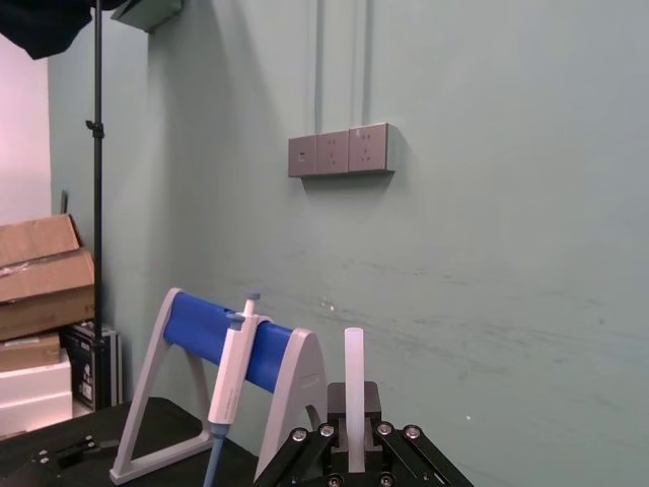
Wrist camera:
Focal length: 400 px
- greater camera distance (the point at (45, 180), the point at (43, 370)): The point at (45, 180)
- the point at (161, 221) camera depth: 1.36 metres
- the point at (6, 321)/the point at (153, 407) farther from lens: The point at (6, 321)
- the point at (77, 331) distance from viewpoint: 1.57 metres
